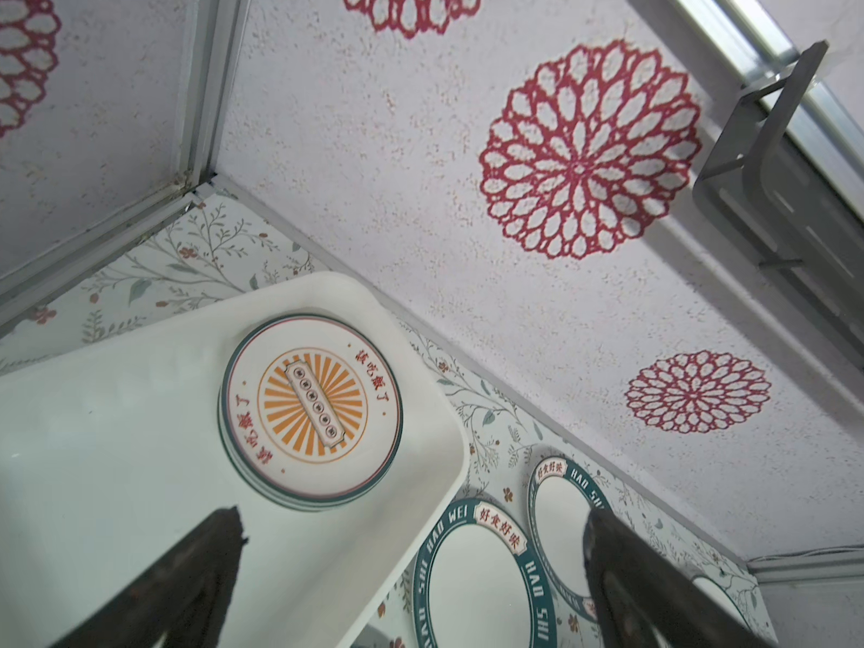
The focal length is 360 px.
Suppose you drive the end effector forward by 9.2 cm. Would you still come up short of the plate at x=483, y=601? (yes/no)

yes

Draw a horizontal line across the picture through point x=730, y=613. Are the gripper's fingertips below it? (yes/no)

no

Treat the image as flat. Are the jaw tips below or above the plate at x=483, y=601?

above

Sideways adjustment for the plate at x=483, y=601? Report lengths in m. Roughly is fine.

right 0.08 m

